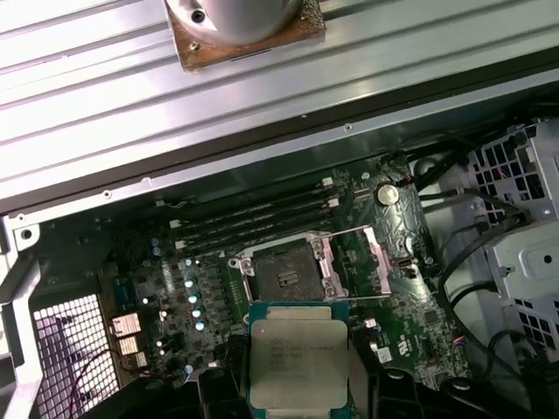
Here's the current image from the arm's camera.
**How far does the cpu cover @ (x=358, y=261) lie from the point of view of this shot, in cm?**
33.2

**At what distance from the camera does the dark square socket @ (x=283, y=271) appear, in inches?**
13.0

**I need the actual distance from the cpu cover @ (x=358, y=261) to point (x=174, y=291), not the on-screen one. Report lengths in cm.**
17.9

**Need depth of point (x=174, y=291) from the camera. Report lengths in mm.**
333

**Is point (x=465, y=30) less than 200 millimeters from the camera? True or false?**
false

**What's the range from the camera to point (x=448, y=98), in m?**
0.188

